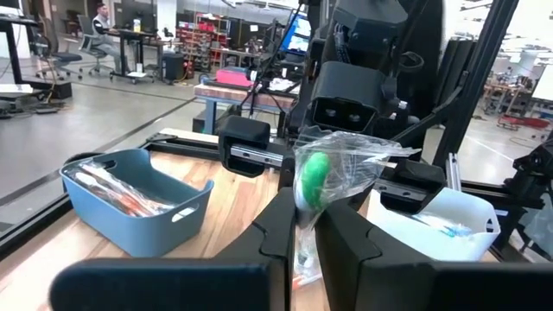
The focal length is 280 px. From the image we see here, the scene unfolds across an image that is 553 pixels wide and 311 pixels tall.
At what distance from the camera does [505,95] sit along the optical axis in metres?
4.62

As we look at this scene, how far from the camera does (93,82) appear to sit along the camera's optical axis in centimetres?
498.1

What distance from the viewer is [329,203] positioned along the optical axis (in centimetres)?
8.9

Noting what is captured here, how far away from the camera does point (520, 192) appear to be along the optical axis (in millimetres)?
713

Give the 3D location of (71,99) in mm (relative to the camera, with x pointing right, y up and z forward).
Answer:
(-2967, 831, 3968)

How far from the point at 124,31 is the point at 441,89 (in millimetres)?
4948

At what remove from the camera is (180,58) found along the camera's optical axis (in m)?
5.15

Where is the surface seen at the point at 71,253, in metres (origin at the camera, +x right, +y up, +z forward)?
(-0.272, -0.126, 0.364)

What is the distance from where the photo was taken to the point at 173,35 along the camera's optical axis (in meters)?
5.01

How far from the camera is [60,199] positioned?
0.44 meters

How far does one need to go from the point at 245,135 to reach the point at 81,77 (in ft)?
19.94

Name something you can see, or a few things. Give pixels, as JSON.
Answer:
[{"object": "green toothbrush", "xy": [313, 176]}]

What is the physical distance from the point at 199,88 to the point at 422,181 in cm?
163.3

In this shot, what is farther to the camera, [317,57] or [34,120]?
[34,120]

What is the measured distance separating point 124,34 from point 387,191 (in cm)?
577.4

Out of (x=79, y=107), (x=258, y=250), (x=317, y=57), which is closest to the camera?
(x=258, y=250)

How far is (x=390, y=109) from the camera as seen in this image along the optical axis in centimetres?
20.5

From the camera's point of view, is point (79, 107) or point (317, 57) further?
point (79, 107)
